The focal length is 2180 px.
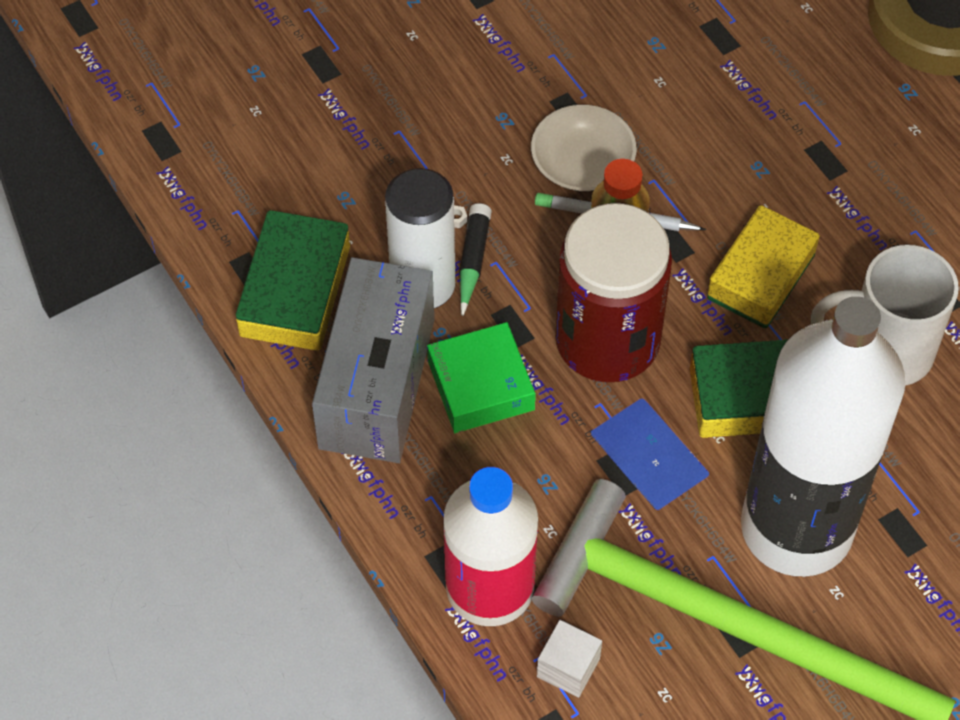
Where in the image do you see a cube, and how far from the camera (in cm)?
(569, 658), 160.0 cm

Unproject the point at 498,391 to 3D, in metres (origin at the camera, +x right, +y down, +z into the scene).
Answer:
(0.015, 0.025, 1.720)

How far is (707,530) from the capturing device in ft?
5.548

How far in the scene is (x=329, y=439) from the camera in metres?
1.707

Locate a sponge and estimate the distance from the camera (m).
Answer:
[762, 267], 1.774 m

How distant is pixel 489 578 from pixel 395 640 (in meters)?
0.947

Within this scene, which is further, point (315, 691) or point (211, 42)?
point (315, 691)

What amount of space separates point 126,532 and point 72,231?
1.197 feet

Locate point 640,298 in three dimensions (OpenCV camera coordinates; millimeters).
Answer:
(121, -47, 1652)

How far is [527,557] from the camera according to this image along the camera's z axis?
5.168ft

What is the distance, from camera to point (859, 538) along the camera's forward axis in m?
1.688

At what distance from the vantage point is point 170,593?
253.2 cm

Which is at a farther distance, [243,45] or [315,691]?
[315,691]

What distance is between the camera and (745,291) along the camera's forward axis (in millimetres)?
1763

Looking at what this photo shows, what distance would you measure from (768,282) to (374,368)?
0.335 m

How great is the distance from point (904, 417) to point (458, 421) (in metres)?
0.356

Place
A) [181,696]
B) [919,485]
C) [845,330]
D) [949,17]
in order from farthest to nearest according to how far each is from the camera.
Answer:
1. [181,696]
2. [949,17]
3. [919,485]
4. [845,330]

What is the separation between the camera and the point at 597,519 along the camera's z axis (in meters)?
1.667

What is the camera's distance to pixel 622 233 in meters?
1.660
